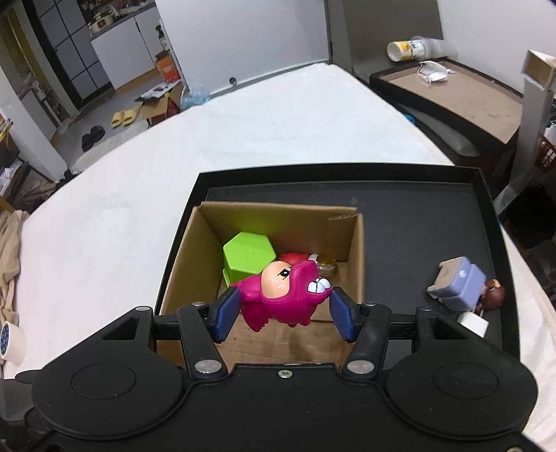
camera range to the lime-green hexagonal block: 232 millimetres
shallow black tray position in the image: (417, 181)
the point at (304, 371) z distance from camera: 56 millimetres
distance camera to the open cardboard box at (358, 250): 187 millimetres
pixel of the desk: (104, 223)
